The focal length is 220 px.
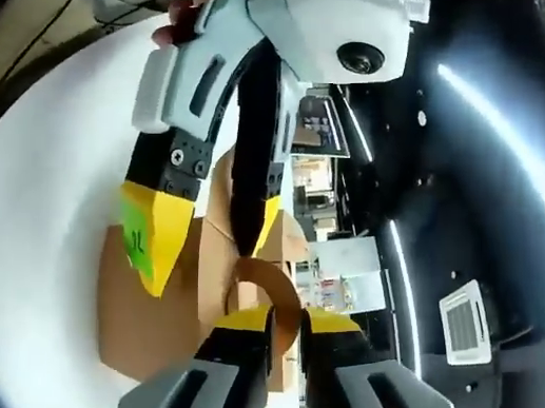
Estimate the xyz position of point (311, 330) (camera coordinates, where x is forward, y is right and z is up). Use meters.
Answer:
(0.081, 0.016, -0.053)

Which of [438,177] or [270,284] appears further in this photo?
[438,177]

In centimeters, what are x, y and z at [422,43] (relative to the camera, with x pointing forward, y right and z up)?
(195.1, 203.3, 225.6)

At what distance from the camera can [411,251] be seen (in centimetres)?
330.6

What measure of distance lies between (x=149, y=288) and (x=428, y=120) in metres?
3.48

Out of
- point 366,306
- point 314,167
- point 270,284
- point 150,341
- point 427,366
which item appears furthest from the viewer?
point 314,167

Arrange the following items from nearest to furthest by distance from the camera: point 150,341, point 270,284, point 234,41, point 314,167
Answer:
point 234,41, point 150,341, point 270,284, point 314,167

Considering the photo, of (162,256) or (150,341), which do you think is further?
(150,341)

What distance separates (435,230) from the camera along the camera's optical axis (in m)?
2.56

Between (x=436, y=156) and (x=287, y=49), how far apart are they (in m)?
3.27

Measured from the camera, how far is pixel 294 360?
0.875 feet

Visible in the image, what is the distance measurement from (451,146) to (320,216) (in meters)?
3.71

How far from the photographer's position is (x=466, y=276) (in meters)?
1.80

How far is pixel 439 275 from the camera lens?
7.935ft

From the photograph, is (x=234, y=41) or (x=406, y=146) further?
(x=406, y=146)

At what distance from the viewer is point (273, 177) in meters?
0.14

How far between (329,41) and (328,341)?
0.12 m

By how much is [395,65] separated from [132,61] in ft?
0.67

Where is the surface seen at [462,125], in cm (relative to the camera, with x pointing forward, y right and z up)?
(174.4, 216.3, 90.9)

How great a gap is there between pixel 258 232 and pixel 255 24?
119mm

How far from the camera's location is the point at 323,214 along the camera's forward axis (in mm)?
5452

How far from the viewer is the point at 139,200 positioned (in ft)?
0.22

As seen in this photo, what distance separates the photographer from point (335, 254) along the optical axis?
503.4 centimetres
